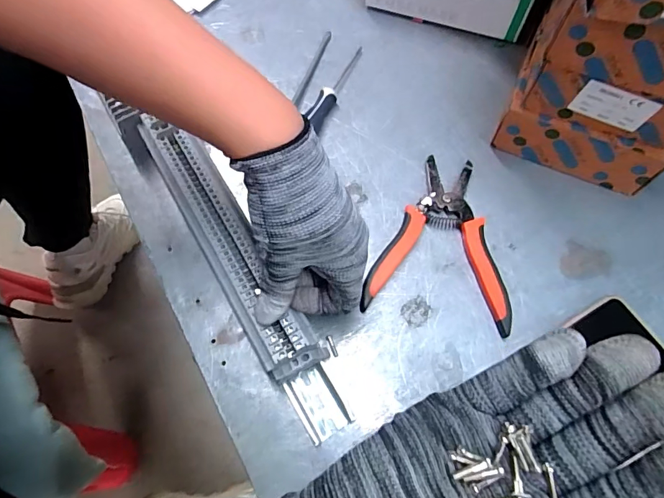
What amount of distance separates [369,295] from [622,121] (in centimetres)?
24.6

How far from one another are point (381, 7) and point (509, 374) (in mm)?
444

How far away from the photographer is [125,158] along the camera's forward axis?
421 millimetres

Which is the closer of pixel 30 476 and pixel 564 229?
pixel 564 229

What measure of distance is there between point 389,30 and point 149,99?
346 millimetres

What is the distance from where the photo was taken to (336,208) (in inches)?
10.45

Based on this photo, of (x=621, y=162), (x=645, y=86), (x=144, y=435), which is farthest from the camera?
(x=144, y=435)

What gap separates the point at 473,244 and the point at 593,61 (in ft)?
0.525

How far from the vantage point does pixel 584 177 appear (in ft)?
1.322

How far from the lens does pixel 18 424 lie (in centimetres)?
43.6

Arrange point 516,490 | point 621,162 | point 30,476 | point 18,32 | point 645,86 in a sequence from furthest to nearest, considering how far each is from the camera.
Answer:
point 30,476, point 621,162, point 645,86, point 18,32, point 516,490

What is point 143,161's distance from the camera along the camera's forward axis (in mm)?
415

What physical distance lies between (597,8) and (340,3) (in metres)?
0.317

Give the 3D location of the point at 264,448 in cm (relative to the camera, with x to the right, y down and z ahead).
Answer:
(-5.1, 14.8, 32.3)

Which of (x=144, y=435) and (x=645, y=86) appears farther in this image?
(x=144, y=435)

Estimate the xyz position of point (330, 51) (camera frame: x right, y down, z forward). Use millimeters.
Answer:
(-2, -215, 473)

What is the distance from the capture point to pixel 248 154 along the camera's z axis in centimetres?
23.9

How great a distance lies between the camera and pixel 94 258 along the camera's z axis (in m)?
0.735

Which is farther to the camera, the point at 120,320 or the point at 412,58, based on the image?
the point at 120,320

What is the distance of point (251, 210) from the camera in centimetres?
26.0

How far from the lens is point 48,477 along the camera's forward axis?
0.454 meters

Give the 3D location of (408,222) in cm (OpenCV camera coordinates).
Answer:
(6.7, -2.3, 38.0)

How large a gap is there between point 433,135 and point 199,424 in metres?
0.621
